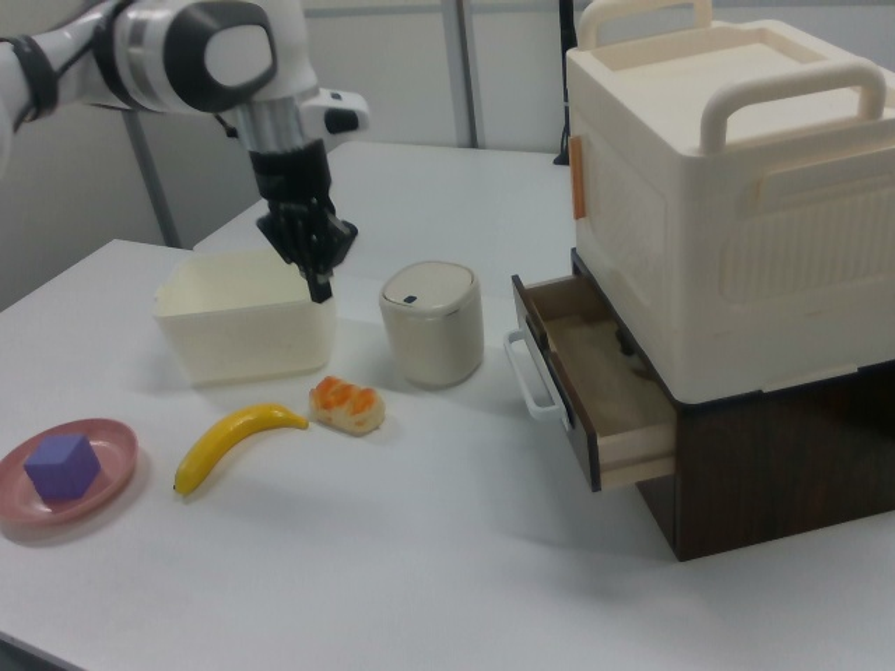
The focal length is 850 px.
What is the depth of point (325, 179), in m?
0.851
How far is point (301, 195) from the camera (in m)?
0.837
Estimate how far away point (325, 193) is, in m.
0.853
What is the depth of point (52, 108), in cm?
71.8
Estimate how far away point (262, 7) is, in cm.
74.1
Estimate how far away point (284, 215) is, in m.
0.877
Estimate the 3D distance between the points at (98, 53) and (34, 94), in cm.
6.7
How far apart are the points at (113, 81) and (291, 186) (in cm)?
18.3
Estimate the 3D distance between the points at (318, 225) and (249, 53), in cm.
19.5
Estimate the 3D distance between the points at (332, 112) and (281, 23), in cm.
9.1
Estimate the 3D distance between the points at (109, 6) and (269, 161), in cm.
18.9
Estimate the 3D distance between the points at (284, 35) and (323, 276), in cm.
25.2
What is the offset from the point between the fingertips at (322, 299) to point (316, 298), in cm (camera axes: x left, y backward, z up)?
0.4, 1.3, 0.1
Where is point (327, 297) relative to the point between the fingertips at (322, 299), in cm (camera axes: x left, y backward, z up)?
-0.8, 1.3, 0.2
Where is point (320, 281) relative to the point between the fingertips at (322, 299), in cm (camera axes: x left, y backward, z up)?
-0.2, 2.4, 1.8
